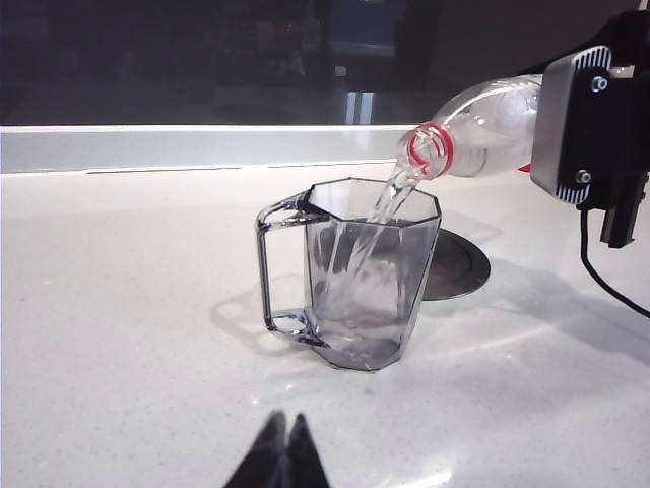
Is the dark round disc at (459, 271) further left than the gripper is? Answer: no
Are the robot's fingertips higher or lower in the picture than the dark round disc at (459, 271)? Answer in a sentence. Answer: The robot's fingertips are lower in the picture.
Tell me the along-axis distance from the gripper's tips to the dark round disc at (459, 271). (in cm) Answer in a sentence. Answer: Looking down the gripper's axis, the fingertips are behind the dark round disc at (459, 271) by 29.0 cm.
